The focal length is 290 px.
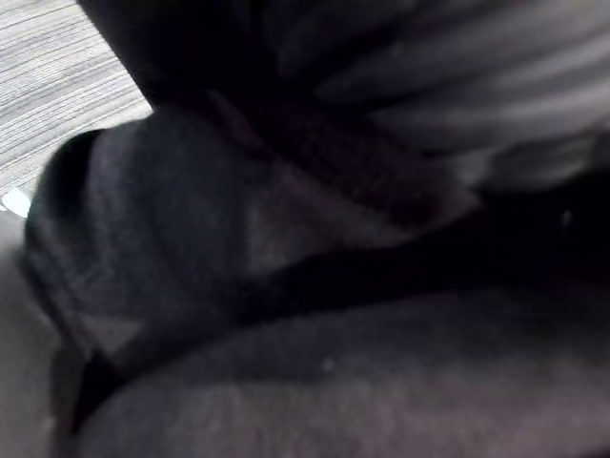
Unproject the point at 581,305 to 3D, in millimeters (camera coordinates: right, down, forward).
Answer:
(52, 13, 56)

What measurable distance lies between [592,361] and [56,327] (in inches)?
4.62

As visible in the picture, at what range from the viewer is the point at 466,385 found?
5.3 cm

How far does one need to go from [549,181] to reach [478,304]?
3.5 cm

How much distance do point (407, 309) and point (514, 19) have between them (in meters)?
0.052

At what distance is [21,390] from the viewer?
6.3cm

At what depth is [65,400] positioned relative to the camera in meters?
0.064

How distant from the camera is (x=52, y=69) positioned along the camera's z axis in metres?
0.539

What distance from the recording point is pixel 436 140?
6.6cm

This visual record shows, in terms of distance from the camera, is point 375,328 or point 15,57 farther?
point 15,57

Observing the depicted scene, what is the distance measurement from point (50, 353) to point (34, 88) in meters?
0.705

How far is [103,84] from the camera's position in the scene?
581 mm

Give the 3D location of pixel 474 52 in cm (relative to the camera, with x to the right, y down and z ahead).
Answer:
(2.7, -3.2, 4.9)

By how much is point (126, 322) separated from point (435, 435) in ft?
0.235

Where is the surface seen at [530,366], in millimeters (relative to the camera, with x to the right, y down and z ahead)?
(42, 25, 56)

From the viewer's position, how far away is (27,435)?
5.7 centimetres

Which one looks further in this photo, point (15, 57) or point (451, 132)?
point (15, 57)

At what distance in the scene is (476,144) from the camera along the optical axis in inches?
2.51

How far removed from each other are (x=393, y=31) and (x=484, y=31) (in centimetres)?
1.5

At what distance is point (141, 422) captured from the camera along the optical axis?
0.053 m
